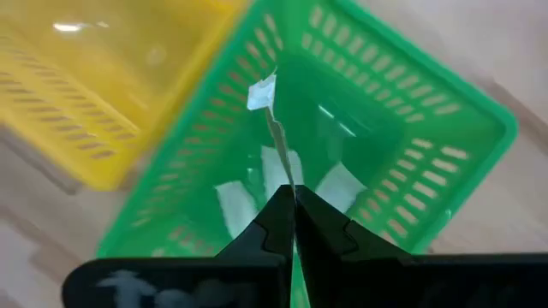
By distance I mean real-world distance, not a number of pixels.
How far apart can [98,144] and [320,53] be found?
0.123 m

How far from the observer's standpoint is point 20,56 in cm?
15.5

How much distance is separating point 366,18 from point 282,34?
47 mm

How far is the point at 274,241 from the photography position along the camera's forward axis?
63mm

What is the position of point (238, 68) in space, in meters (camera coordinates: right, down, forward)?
(-0.015, -0.036, 0.121)

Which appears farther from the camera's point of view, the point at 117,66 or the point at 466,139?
the point at 117,66

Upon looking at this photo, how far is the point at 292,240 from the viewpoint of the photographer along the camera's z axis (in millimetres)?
65

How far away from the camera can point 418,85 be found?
0.118 meters

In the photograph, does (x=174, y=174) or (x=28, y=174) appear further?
(x=28, y=174)

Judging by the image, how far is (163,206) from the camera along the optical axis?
5.74 inches

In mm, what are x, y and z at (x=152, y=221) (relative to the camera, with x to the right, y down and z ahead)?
(-62, 36, 144)

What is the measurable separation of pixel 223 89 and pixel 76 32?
0.379ft

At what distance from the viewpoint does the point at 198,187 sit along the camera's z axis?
0.559 feet

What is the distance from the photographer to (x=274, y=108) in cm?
16.4

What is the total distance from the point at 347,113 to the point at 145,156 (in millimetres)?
110

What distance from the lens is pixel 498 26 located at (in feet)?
0.506

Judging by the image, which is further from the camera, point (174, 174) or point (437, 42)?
point (437, 42)

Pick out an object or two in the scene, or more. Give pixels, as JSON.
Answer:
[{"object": "thin white packet", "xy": [272, 128]}]
